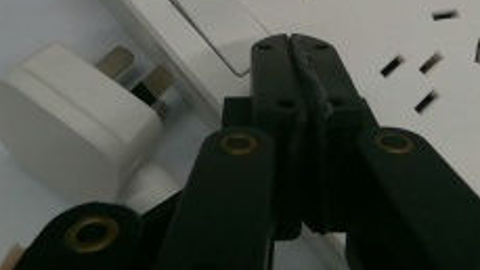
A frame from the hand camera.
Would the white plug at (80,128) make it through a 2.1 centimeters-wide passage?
no
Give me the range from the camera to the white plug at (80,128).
0.091 meters
